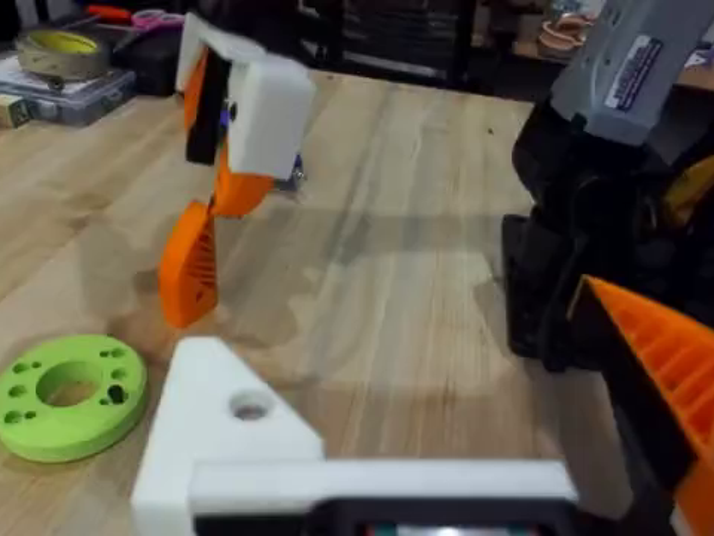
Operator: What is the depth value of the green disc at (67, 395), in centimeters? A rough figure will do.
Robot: 33 cm
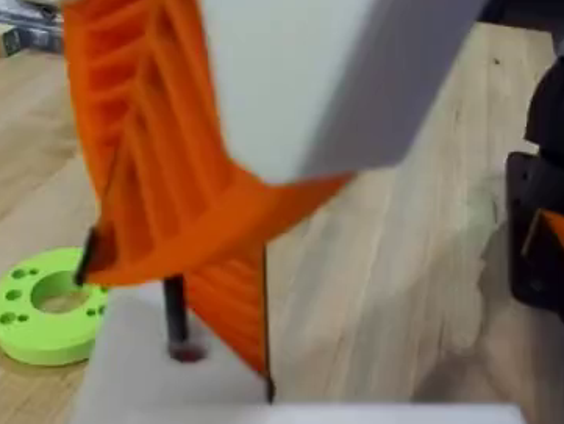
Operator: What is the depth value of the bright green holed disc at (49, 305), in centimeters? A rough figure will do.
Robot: 37 cm
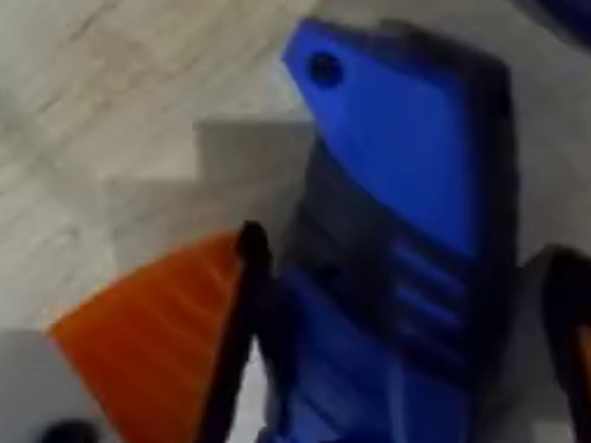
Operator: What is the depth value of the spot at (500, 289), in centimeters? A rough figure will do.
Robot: 18 cm
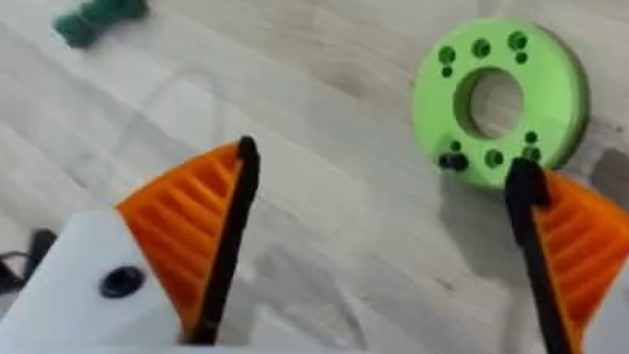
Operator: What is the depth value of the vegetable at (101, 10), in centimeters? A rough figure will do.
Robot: 47 cm
